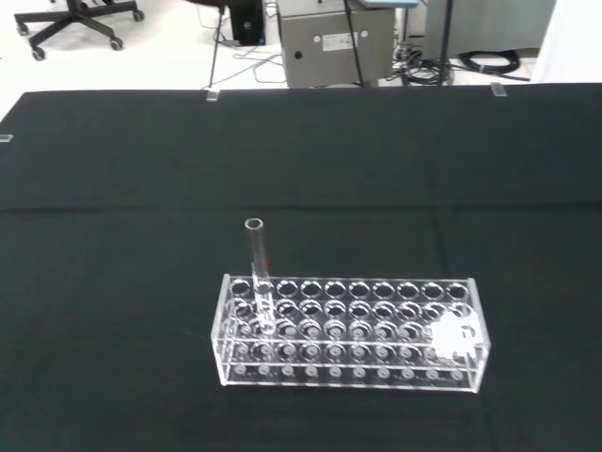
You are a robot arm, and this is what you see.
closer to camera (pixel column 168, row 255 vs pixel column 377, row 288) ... pixel column 377, row 288
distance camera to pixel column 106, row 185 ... 84.0cm
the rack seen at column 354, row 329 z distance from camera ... 56.2cm
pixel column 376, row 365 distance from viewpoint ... 56.4cm
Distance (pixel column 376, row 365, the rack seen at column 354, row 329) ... 4.3cm
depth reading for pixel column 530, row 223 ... 74.1cm
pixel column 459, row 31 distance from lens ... 241.1cm
